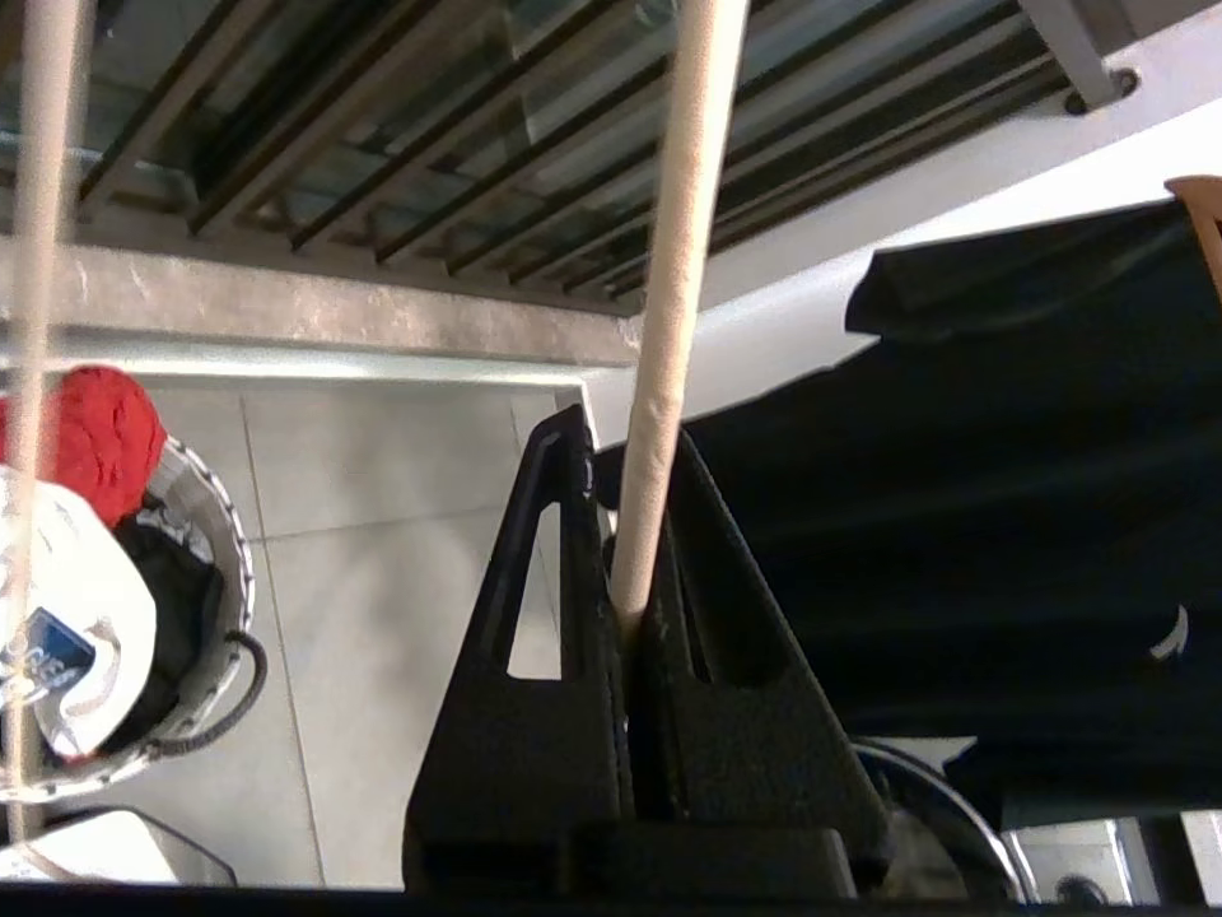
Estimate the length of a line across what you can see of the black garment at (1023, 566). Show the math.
Physical span ≈ 48.5 cm
Endpoints: (913, 251), (1103, 794)
Apparent span = √((1103 − 913)² + (794 − 251)²) = 575 px
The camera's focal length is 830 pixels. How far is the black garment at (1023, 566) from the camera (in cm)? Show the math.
Depth = focal length × physical span / apparent span = 830 × 48.5 / 575 = 70.0 cm
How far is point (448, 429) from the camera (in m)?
1.620
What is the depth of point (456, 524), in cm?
159.3
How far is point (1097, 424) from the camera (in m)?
0.648
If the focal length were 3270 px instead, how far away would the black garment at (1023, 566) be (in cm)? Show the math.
Depth = focal length × physical span / apparent span = 3270 × 48.5 / 575 = 275.8 cm
